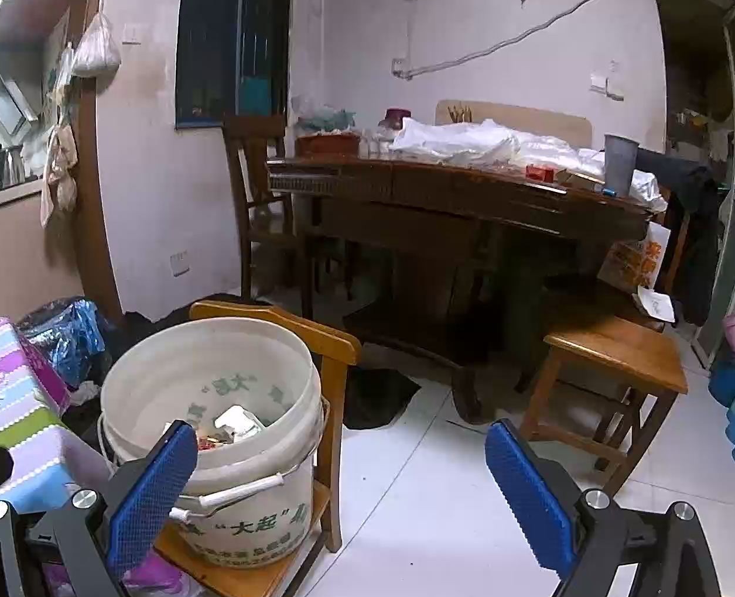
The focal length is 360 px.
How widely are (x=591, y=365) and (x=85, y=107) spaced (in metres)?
1.673

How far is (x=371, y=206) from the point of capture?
0.870 meters

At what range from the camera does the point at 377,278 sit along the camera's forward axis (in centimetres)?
181.1

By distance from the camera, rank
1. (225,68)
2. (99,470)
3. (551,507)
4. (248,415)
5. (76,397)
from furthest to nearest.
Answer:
(225,68) → (76,397) → (248,415) → (99,470) → (551,507)

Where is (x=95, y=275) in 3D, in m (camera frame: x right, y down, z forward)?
(-1.079, -0.111, 1.139)

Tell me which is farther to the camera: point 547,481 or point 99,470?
point 99,470

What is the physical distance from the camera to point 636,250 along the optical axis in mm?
994

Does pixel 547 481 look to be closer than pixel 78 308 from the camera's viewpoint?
Yes

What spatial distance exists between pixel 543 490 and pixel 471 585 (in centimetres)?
80.0

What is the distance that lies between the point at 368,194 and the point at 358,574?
2.647 feet

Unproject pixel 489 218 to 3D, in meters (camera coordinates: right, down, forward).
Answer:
(0.212, -0.140, 0.589)

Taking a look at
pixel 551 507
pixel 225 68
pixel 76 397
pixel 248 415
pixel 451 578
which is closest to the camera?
pixel 551 507

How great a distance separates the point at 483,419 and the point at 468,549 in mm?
500

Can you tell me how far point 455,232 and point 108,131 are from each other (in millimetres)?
1232

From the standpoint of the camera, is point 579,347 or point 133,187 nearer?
point 579,347

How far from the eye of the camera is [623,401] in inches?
33.76

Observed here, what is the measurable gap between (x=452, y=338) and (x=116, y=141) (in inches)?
56.20

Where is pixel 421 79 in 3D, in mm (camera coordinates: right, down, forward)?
(308, -1177, 1665)

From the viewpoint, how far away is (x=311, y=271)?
1522 millimetres

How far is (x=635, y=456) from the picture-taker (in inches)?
24.05

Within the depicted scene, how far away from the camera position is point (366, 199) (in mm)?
697

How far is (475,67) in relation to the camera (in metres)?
1.511

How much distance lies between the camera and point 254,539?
341mm
